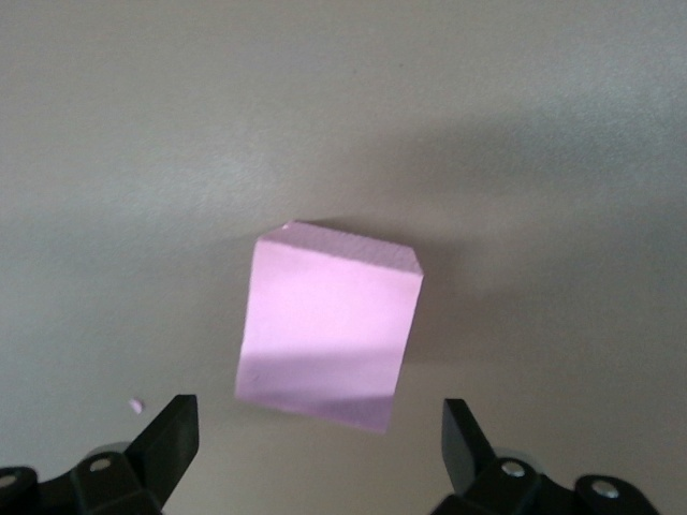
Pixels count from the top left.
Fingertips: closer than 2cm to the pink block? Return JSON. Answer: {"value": false}
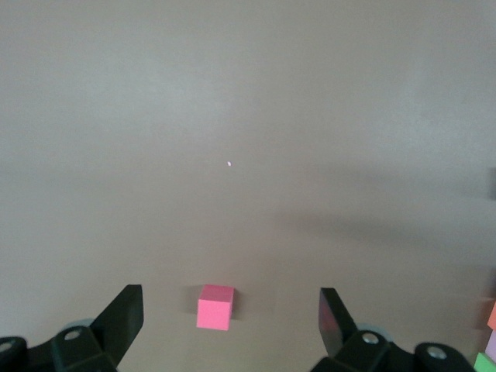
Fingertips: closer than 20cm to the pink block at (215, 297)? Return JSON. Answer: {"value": false}
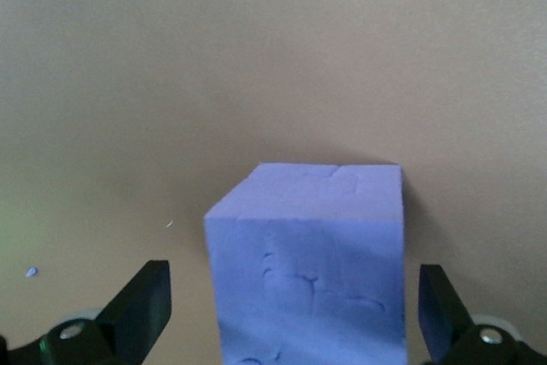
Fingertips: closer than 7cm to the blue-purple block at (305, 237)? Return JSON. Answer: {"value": true}
